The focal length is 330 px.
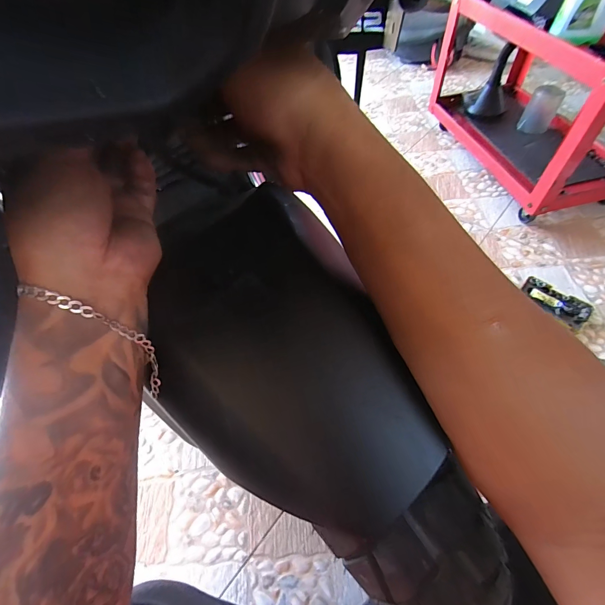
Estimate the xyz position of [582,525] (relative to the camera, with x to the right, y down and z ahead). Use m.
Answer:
(0.133, 0.106, 0.154)

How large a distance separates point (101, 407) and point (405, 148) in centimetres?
139.7

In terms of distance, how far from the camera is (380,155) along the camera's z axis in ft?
0.514

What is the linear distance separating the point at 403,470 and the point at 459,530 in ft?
0.195

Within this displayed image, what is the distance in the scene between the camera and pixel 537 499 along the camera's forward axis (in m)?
0.163

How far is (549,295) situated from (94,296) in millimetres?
985

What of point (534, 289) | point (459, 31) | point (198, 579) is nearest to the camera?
point (198, 579)

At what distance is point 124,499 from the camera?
0.582ft

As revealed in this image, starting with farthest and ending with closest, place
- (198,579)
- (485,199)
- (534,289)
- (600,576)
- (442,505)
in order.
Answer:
(485,199) → (534,289) → (198,579) → (442,505) → (600,576)

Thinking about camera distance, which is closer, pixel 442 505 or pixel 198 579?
pixel 442 505

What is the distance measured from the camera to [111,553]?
168 mm

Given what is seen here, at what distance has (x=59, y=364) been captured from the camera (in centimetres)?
15.2

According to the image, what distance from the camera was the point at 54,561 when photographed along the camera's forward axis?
0.481ft

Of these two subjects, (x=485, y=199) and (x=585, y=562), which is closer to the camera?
(x=585, y=562)

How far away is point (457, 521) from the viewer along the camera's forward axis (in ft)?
0.635

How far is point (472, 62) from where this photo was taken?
1.664 m

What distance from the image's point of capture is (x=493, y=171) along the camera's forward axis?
1091 millimetres

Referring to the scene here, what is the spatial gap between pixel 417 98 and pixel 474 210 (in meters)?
0.756

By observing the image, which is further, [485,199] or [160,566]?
[485,199]

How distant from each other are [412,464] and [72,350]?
184 millimetres

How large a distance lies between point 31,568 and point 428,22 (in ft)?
6.780

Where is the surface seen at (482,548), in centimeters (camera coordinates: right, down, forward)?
(11.2, 15.3, 20.3)

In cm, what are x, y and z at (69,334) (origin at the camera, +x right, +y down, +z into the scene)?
(-11.2, 1.5, 15.6)
